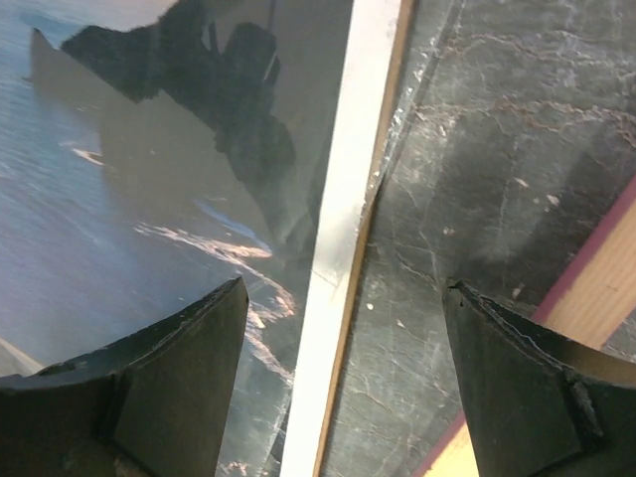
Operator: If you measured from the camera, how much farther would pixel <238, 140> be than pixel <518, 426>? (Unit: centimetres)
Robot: About 9.4 cm.
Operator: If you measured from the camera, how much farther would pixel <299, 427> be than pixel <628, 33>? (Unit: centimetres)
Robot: About 9.7 cm.
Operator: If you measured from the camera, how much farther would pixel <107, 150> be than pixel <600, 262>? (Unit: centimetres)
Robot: About 9.6 cm.
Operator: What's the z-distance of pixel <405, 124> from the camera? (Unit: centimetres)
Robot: The camera is 14.2 cm from pixel <405, 124>.
